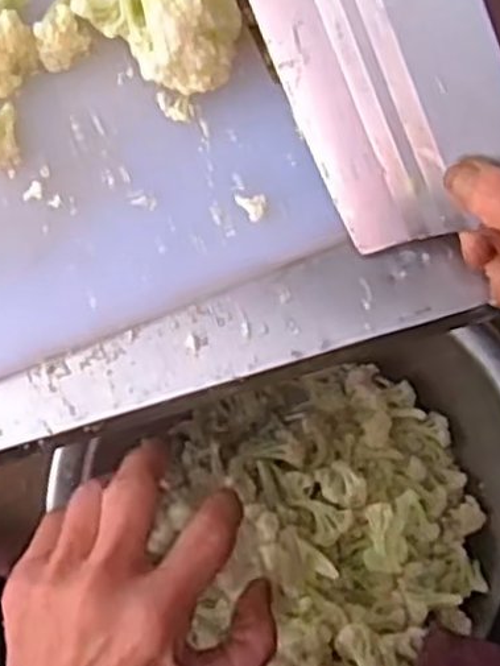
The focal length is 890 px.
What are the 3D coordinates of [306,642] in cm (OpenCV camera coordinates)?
(4.6, 23.6, 75.3)

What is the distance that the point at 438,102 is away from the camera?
0.350 metres

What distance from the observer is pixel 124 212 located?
1.361 feet

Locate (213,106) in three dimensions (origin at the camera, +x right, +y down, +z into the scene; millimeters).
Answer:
(-18, -110, 423)

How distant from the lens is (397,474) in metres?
0.851

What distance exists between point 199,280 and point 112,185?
0.063 metres

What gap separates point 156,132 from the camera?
42.4 cm

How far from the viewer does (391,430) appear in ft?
2.903

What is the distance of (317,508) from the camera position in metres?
0.819

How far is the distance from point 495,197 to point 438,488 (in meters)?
0.557

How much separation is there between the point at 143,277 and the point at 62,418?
2.75 inches

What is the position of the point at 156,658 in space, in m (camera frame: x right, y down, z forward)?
(-0.034, 0.119, 0.367)

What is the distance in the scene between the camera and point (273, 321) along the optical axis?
0.409 meters

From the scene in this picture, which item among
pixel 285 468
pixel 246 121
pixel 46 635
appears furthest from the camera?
pixel 285 468

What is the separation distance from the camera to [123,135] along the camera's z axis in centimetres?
42.6

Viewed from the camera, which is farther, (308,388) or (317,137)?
(308,388)

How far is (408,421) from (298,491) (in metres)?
0.131

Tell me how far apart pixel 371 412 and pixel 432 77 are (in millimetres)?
550

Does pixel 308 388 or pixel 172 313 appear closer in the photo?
pixel 172 313

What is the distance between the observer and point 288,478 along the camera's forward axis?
83.7 cm

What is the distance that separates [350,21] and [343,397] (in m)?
0.587

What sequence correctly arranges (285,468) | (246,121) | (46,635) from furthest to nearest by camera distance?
(285,468) > (246,121) > (46,635)

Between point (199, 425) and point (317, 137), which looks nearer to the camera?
point (317, 137)
